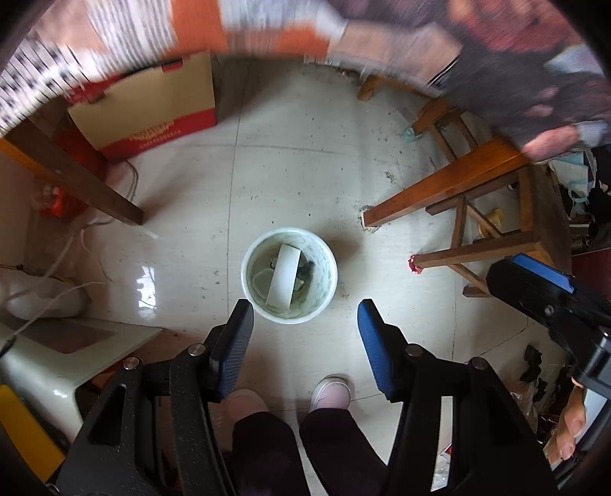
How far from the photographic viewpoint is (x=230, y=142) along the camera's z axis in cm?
62.0

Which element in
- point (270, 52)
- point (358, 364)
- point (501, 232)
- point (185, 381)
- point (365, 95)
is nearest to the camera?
point (185, 381)

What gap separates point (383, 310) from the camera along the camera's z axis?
0.655 metres

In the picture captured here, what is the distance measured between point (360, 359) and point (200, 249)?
540 millimetres

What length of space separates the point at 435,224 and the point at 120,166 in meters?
1.075

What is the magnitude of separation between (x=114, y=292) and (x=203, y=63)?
619mm

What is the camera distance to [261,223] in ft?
1.997

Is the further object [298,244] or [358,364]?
[358,364]

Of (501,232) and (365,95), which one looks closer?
(365,95)

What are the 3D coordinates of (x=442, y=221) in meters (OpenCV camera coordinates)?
(0.507, -0.091, 0.763)

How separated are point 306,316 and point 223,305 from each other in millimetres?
250

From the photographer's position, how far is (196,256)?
557 mm

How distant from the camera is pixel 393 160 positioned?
746 millimetres

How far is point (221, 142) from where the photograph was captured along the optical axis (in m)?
0.614

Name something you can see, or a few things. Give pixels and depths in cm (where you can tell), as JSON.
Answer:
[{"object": "pale green stool", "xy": [57, 355]}, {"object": "wooden stool", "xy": [493, 244], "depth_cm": 39.3}, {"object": "dark wooden table leg", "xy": [76, 179]}, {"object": "pale tiled floor", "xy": [306, 172], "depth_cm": 66.0}, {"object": "round white bin", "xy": [289, 276], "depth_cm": 51.2}]

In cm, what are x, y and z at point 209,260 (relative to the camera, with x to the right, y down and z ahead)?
(-24.5, 3.8, 56.4)

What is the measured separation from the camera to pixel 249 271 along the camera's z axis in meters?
0.448

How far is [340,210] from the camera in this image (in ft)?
2.188
